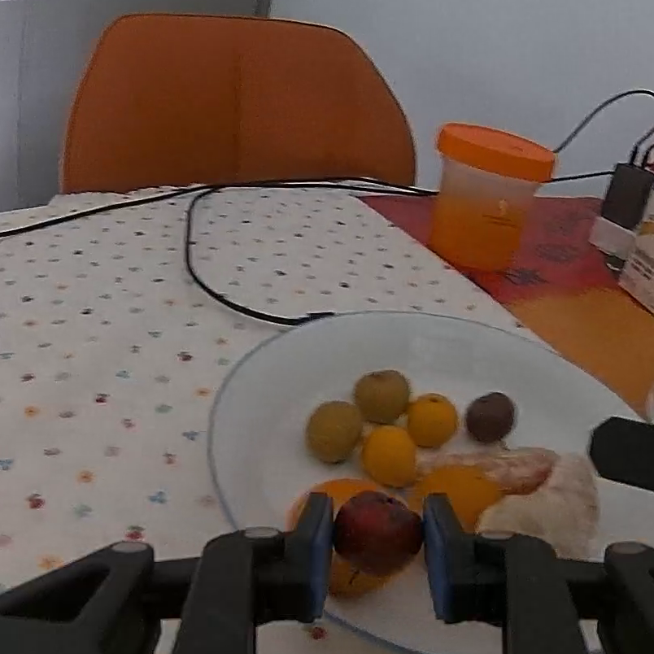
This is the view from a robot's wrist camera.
Turned a quarter turn clockwise, would the orange-lidded cup sit above the small olive-brown round fruit at (337, 424) in the picture?
Options: no | yes
no
If this photo were turned upside down, would the orange-lidded cup show up to the left or right of the small olive-brown round fruit at (337, 424)?
Options: right | left
left
Advising a photographer using on-camera flash on two matching objects: which risks being underexposed, the red fruit at (377, 530) or the small olive-brown round fruit at (337, 424)?
Options: the small olive-brown round fruit | the red fruit
the small olive-brown round fruit
